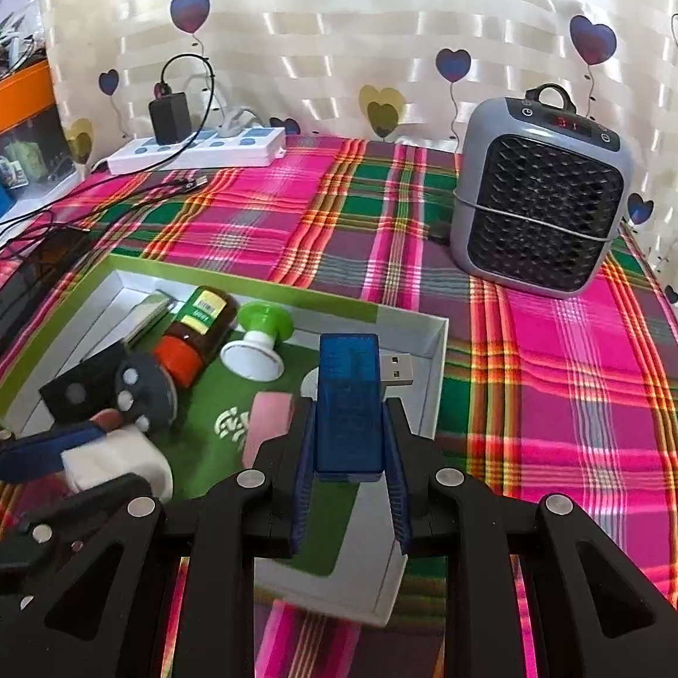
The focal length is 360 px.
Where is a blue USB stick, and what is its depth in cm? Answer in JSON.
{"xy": [348, 434], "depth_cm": 10.9}
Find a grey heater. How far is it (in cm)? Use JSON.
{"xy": [545, 179], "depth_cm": 18.1}
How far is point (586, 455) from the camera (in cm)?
16.1
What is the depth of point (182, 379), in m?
0.173
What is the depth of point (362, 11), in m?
0.309
